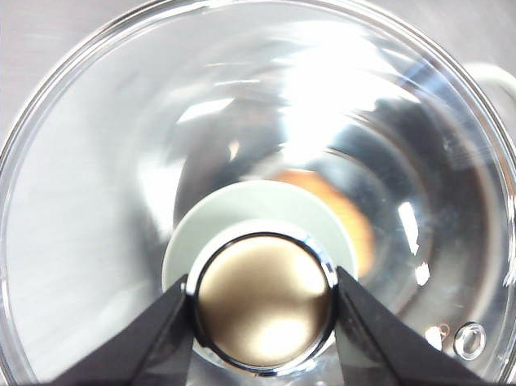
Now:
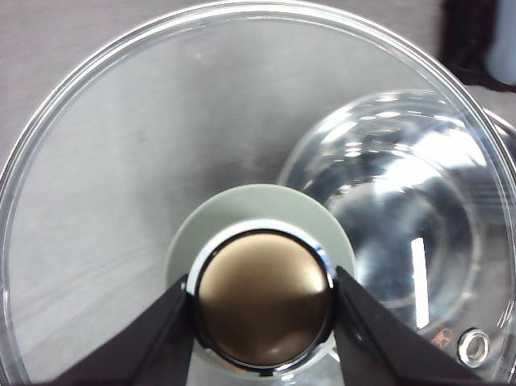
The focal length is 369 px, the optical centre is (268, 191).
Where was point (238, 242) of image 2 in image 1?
moved
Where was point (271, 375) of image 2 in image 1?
moved
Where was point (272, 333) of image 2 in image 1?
moved
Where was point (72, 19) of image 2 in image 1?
out of view
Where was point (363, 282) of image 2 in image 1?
hidden
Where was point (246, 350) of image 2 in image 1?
moved
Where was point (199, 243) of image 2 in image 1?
moved
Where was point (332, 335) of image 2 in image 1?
on the gripper
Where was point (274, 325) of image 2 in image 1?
moved
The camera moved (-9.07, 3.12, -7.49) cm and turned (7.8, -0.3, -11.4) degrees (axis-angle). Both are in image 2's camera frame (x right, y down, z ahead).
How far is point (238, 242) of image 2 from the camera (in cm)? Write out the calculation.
Match in image 1: it moved, so can't triangulate
Depth by eye ≈ 10.7 cm
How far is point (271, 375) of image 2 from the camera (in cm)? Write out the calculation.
Match in image 1: it moved, so can't triangulate
Depth by eye ≈ 10.4 cm
